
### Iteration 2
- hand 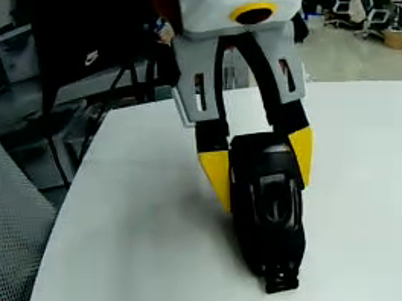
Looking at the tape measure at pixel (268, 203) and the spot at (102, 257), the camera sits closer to the tape measure at pixel (268, 203).
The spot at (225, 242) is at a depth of 253 millimeters.

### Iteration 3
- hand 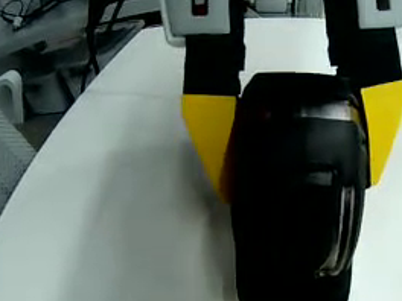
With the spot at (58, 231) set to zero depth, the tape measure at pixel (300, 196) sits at -97 millimeters.
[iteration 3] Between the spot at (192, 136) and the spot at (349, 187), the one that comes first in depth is the spot at (349, 187).

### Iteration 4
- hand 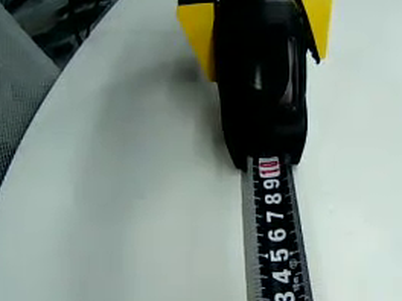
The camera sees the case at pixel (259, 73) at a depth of 145 millimeters.
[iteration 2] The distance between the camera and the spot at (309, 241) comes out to 238 millimeters.
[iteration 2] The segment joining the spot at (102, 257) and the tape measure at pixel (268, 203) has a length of 155 millimeters.

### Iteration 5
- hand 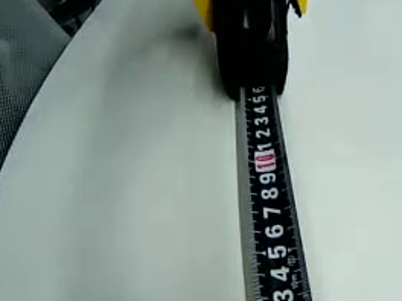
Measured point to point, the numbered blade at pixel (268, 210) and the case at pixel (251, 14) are 116 millimeters apart.
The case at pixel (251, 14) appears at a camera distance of 181 millimeters.
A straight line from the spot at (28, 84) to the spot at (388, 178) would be 349 millimeters long.

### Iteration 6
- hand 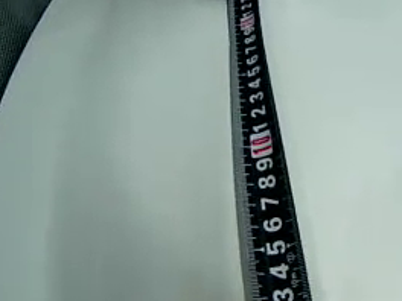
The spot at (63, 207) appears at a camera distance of 169 millimeters.
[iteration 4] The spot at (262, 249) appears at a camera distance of 132 millimeters.

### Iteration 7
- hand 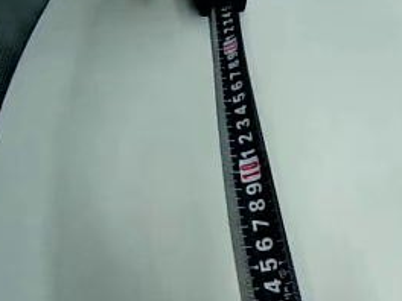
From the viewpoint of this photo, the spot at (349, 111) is 181 millimeters away.
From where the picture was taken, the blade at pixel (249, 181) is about 158 millimeters away.
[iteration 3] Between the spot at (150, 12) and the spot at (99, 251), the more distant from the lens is the spot at (150, 12).
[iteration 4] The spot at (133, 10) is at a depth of 428 millimeters.
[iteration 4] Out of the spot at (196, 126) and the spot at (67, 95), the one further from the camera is the spot at (67, 95).
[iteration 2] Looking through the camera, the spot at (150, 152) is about 410 millimeters away.
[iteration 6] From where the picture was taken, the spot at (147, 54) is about 217 millimeters away.
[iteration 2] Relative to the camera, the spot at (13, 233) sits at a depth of 278 millimeters.
